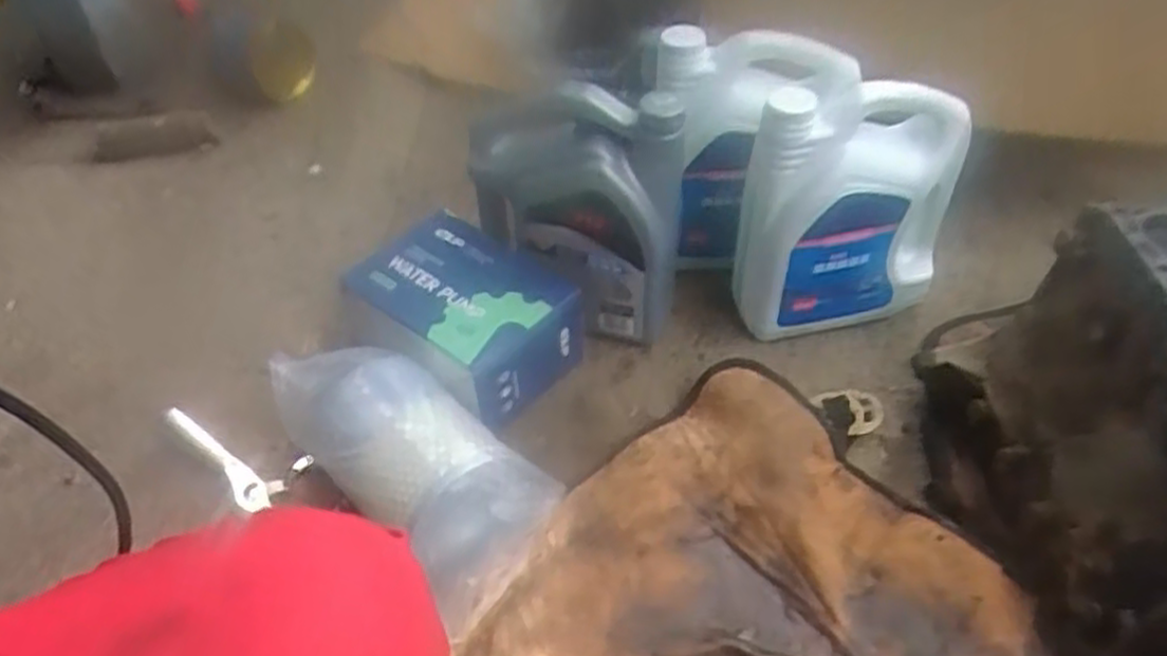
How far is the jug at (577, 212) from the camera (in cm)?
93.7
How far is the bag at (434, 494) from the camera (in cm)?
81.4
